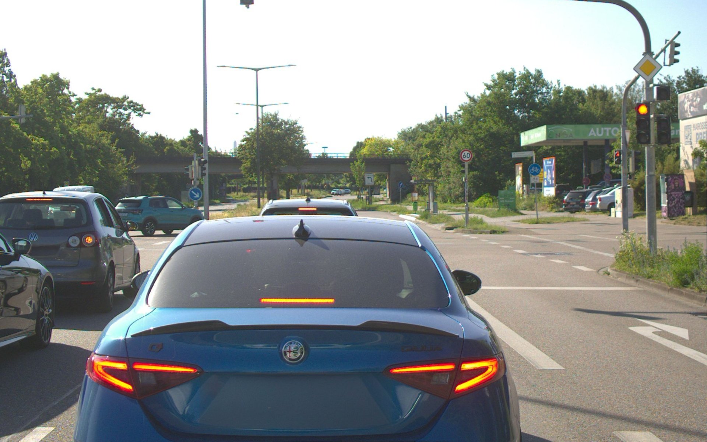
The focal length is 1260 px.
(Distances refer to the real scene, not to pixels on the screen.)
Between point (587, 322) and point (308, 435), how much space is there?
1147cm

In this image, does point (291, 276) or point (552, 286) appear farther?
point (552, 286)

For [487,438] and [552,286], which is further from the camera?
[552,286]

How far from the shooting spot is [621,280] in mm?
23313

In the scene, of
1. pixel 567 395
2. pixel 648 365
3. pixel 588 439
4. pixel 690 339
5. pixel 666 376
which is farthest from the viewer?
pixel 690 339

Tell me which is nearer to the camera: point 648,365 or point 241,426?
point 241,426

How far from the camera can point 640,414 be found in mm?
9008

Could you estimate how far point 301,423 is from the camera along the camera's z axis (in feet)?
15.2

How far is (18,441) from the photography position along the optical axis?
7.79 m

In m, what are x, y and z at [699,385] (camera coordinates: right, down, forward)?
(2.91, 1.40, 10.53)

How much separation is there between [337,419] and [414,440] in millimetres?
290

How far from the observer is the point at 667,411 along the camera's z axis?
923 centimetres

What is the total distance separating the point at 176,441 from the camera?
4.61 meters

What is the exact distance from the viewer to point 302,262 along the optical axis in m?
5.15

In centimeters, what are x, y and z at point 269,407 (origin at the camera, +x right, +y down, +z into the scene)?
(-30, 69, 458)

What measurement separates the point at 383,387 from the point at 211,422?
0.65 m

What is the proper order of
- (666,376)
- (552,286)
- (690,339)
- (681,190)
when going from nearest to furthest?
(666,376)
(690,339)
(552,286)
(681,190)

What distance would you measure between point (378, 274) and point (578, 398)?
5.12m

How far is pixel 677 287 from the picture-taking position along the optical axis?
2013 centimetres

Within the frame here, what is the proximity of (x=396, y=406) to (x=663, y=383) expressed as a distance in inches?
259

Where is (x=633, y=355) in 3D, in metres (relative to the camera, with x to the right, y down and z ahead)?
(2.80, 1.37, 12.53)

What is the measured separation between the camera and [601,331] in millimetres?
14765

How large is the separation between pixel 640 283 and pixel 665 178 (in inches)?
1634
